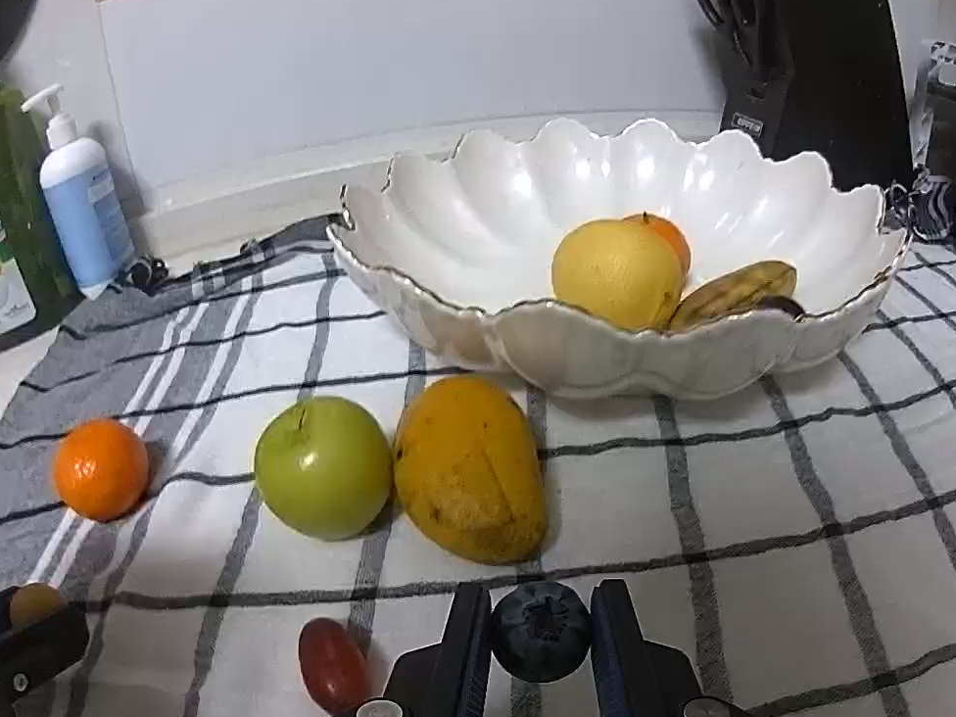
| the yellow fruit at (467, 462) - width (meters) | 0.047 |
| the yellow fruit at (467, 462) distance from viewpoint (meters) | 0.189 |
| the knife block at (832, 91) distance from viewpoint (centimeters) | 34.6 |
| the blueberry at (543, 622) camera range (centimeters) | 11.2 |
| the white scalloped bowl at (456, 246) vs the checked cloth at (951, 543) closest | checked cloth |
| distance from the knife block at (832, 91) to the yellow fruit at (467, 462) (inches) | 15.1 |
